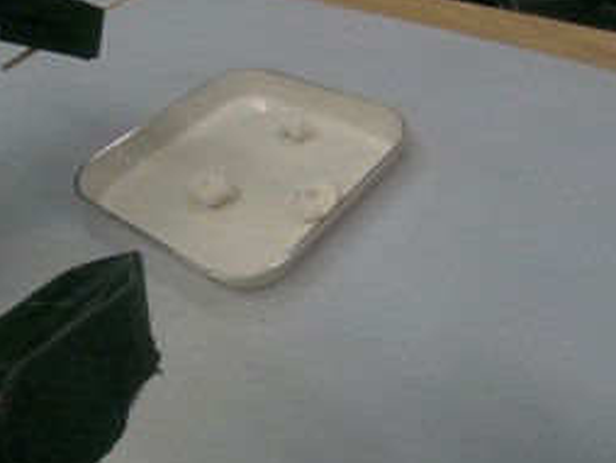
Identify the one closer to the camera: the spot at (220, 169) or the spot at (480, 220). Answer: the spot at (480, 220)
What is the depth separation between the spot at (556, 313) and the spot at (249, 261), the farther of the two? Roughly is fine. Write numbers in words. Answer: five centimetres
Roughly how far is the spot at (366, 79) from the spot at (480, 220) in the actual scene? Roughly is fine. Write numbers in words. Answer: sixteen centimetres
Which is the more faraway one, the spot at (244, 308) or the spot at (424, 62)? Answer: the spot at (424, 62)
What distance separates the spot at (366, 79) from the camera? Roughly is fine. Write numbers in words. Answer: thirty-eight centimetres
